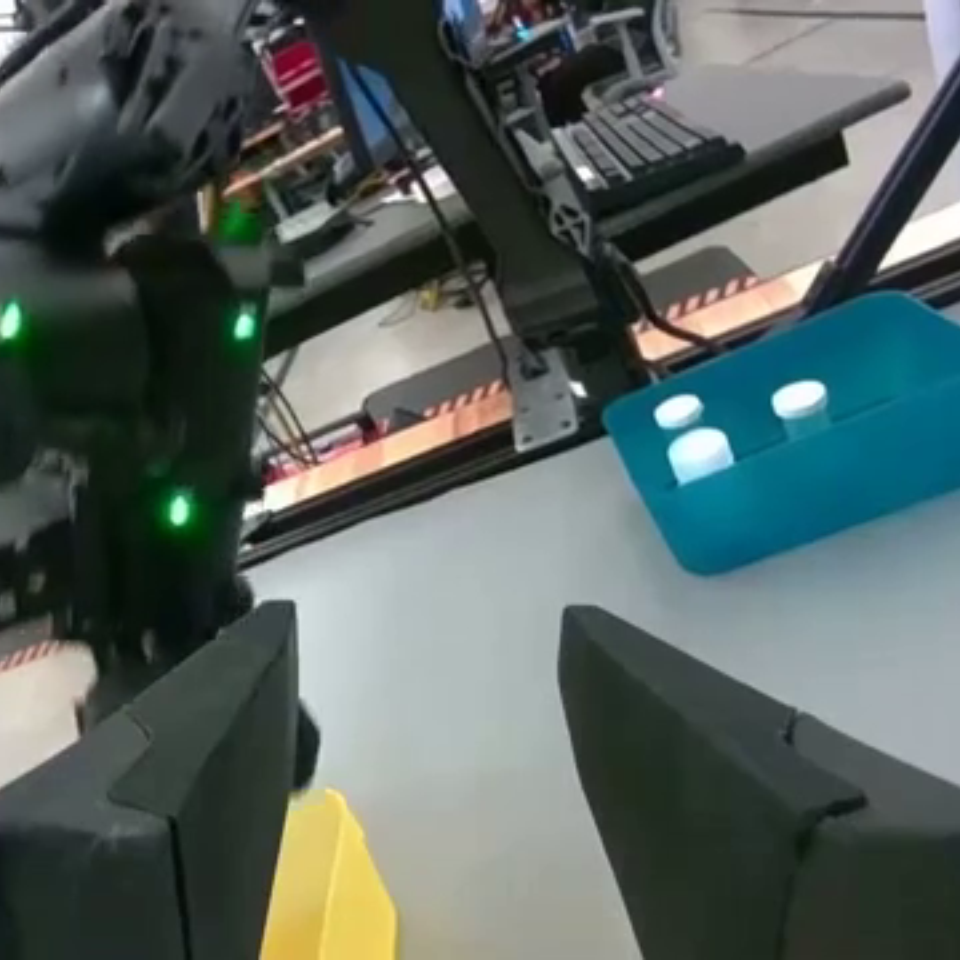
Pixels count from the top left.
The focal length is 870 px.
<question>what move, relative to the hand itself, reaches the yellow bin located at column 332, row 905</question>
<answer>2.0 cm left, 22.4 cm down and 17.5 cm forward to reach the yellow bin located at column 332, row 905.</answer>
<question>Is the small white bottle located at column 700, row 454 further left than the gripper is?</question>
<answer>No.</answer>
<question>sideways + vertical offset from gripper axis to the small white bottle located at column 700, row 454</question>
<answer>To line the gripper up with the small white bottle located at column 700, row 454 in its own frame, it should move 18.1 cm right and 9.0 cm down.</answer>
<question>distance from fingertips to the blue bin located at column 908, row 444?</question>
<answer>roughly 44.0 cm</answer>
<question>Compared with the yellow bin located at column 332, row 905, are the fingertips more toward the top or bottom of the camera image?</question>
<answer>The fingertips are nearer the top of the camera image than the yellow bin located at column 332, row 905.</answer>
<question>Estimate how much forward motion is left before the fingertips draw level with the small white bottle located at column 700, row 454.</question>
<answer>36.2 cm forward.</answer>
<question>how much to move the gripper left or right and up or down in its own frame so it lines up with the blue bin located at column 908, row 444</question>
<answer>To center the blue bin located at column 908, row 444 on the tool axis, the gripper moves 27.7 cm right and 7.5 cm down.</answer>
